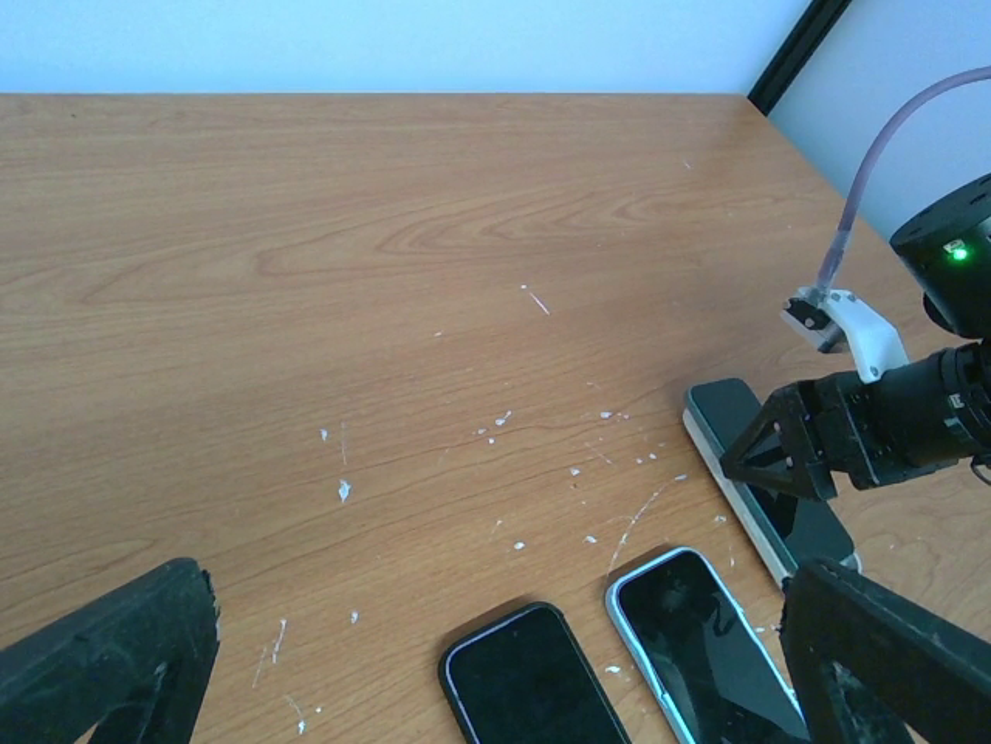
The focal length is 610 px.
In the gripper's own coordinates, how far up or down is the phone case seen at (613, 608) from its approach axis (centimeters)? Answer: down: 19.7 cm
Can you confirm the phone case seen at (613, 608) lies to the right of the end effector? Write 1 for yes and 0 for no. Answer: 1
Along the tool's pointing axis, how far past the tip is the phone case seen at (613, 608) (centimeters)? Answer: 18.9 cm
